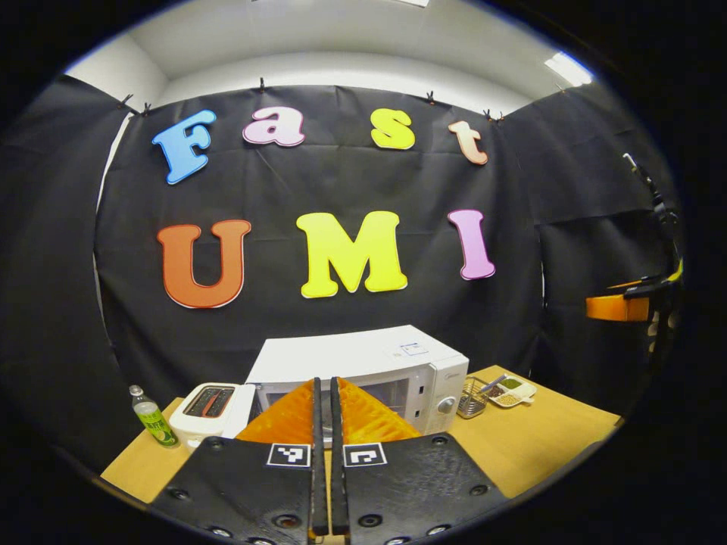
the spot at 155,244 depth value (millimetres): 521
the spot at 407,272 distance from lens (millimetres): 787
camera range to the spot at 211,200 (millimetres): 597
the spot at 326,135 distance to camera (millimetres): 736
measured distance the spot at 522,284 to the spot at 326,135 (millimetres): 1021
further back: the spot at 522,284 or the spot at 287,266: spot at 522,284
